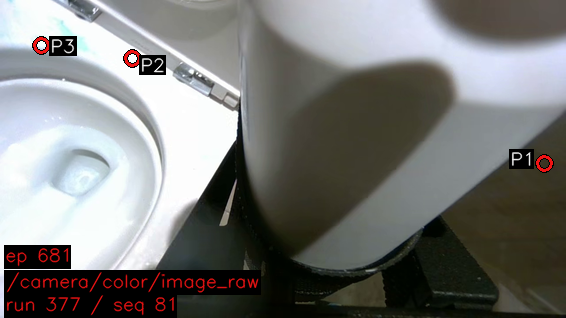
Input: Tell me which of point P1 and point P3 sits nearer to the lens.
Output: Point P3.
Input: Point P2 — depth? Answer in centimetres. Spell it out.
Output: Thirty-nine centimetres.
